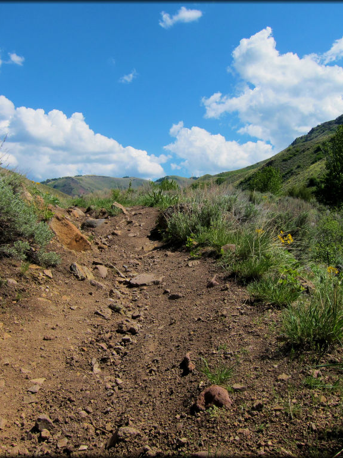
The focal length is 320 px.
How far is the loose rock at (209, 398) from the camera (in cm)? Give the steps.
Endpoints: (192, 406), (232, 401)
Actual size ~ 29.4 cm
Size in the image = sqrt((232 - 192)**2 + (406 - 401)**2) = 40 px
Depth = focal length * actual size / size in the image = 320 * 29.4 / 40 = 235.2 cm
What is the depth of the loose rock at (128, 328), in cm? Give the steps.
Endpoints: (117, 326), (139, 328)
Actual size ~ 27.6 cm
Size in the image = sqrt((139 - 117)**2 + (328 - 326)**2) = 22 px
Depth = focal length * actual size / size in the image = 320 * 27.6 / 22 = 401.5 cm
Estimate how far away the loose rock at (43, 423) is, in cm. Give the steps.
Endpoints: (34, 426), (53, 426)
Actual size ~ 14.1 cm
Size in the image = 53 - 34 = 19 px
Depth = focal length * actual size / size in the image = 320 * 14.1 / 19 = 237.5 cm
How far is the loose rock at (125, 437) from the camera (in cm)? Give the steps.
Endpoints: (105, 446), (140, 432)
Actual size ~ 25.7 cm
Size in the image = sqrt((140 - 105)**2 + (446 - 432)**2) = 38 px
Depth = focal length * actual size / size in the image = 320 * 25.7 / 38 = 216.4 cm
